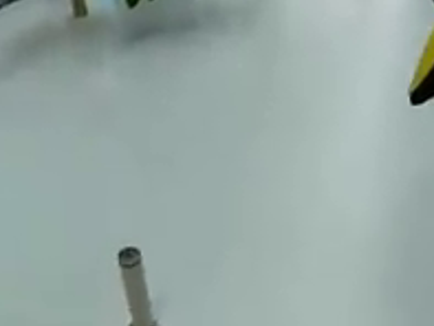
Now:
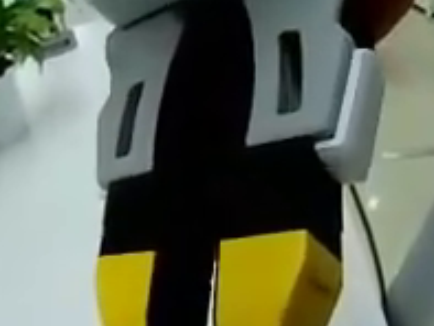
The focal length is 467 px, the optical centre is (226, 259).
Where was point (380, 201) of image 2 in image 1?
out of view
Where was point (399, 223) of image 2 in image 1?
out of view
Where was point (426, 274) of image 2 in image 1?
out of view
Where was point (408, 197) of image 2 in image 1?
out of view
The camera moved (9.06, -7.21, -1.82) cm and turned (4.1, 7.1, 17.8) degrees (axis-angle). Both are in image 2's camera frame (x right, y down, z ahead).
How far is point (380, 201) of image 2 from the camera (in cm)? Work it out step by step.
Same point in image 1: out of view, so can't triangulate
Depth by eye ≈ 174.3 cm
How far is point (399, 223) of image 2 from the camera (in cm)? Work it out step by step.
Same point in image 1: out of view, so can't triangulate
Depth by eye ≈ 162.5 cm
